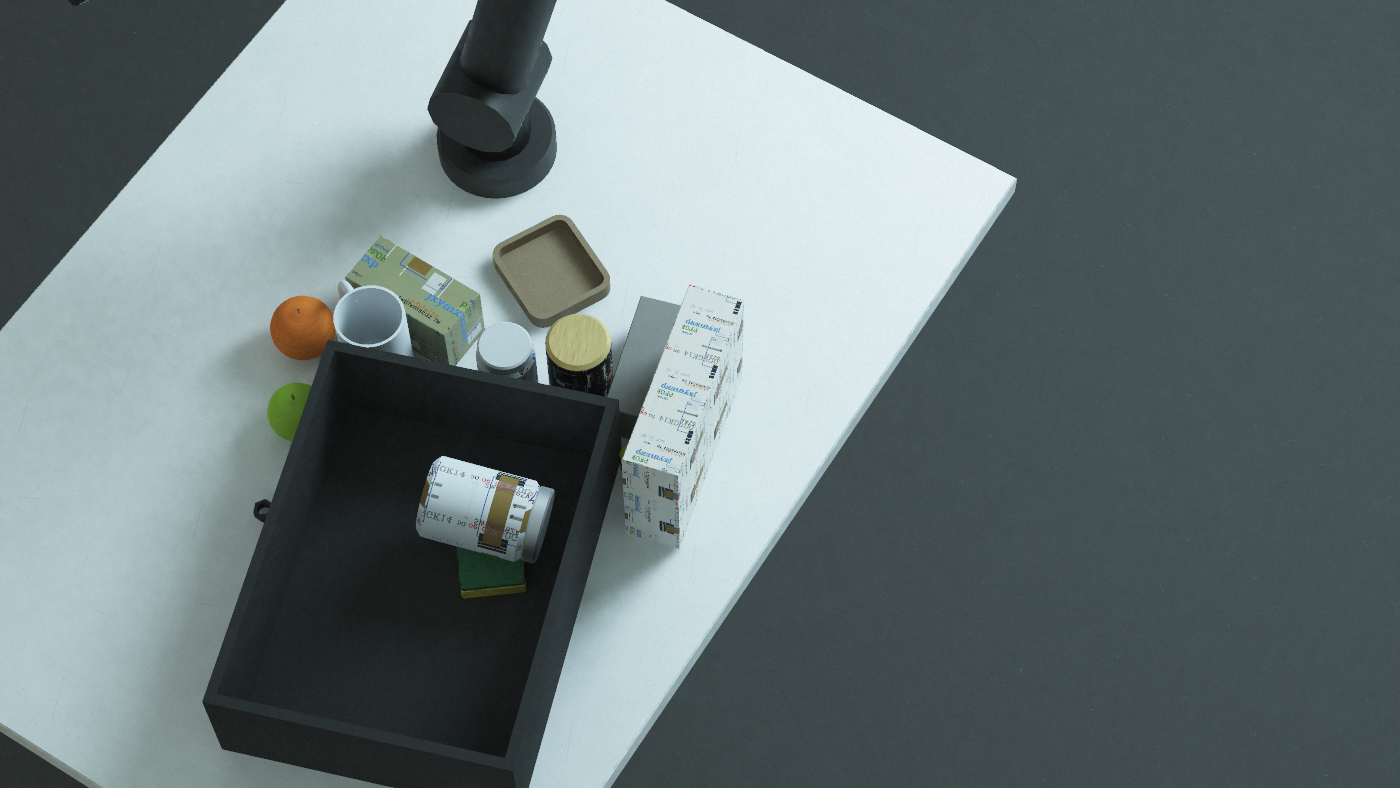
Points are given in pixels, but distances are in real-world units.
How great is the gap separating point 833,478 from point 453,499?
1.232m

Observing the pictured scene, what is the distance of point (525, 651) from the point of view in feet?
8.880

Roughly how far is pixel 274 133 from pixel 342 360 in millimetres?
375

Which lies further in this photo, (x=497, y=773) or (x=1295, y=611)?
(x=1295, y=611)

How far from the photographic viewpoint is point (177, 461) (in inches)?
110.73

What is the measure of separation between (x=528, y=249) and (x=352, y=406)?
0.855ft

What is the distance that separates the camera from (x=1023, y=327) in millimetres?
3937

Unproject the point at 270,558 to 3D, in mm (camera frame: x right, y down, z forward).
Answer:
(-415, 159, 2653)

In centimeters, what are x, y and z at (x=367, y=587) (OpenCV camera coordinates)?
(-33.2, 19.3, 274.0)

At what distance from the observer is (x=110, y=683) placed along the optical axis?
269.4cm

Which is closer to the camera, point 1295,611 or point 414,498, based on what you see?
point 414,498

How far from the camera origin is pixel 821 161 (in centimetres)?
298.8

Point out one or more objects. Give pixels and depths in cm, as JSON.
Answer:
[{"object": "jar", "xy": [484, 510], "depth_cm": 266.4}]

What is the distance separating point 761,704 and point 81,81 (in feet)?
4.708

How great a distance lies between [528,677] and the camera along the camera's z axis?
256.7cm

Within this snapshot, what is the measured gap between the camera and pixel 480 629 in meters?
2.718

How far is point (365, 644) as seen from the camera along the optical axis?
271.1cm

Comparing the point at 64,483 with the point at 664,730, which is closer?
the point at 64,483
